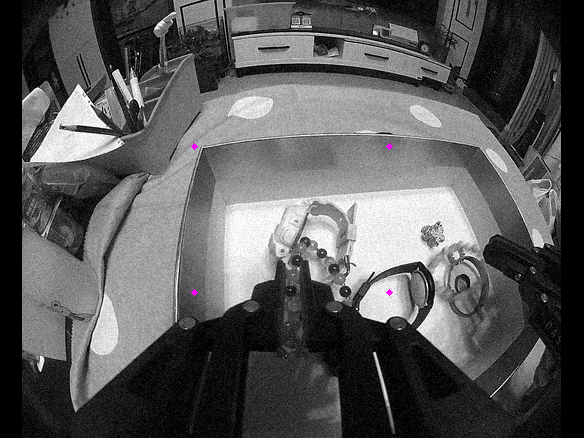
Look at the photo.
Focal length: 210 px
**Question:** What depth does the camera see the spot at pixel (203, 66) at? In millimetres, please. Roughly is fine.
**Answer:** 1066 mm.

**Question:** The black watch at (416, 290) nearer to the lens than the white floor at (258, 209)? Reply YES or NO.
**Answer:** YES.

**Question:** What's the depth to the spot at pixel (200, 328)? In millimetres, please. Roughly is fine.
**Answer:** 65 mm.

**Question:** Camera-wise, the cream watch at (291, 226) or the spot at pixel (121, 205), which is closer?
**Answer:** The cream watch at (291, 226).

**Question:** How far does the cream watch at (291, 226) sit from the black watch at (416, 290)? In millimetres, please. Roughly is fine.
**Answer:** 109 mm.

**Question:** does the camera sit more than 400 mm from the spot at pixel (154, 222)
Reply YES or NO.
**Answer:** NO.

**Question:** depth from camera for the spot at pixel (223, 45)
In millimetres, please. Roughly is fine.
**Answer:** 1173 mm.

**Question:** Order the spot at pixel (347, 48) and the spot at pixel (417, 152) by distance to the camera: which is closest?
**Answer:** The spot at pixel (417, 152).

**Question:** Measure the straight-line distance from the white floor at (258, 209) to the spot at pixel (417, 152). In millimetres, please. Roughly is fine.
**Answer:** 154 mm.

